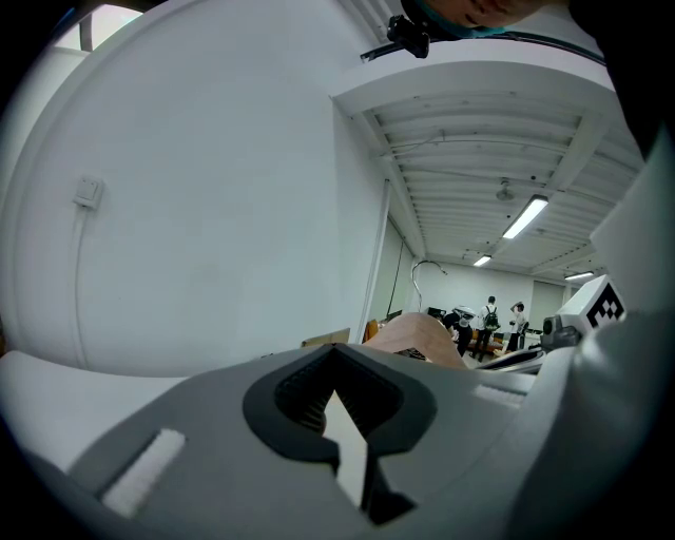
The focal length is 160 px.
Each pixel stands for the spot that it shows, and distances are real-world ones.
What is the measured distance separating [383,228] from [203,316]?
1703 mm

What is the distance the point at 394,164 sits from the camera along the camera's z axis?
4.973 ft

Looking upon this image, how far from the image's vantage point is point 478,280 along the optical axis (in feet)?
13.663

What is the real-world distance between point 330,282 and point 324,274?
0.096 m

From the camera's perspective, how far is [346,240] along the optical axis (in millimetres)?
1191

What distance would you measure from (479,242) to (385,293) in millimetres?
2628

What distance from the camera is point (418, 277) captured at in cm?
499.1

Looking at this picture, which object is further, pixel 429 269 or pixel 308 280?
pixel 429 269

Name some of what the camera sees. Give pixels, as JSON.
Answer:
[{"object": "hanger", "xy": [422, 331]}]

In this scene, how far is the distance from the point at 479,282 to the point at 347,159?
5.701m

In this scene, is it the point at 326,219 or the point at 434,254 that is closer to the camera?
the point at 326,219

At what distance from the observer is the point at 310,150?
2.485ft

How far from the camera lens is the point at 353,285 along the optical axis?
1406 millimetres

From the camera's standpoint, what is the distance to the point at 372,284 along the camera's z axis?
167.3 centimetres

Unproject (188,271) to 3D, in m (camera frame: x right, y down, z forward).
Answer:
(-0.502, 0.009, 0.432)

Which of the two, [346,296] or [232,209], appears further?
[346,296]

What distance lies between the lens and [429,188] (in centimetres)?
185.4

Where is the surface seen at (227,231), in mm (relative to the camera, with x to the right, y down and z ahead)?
(-405, -141, 526)
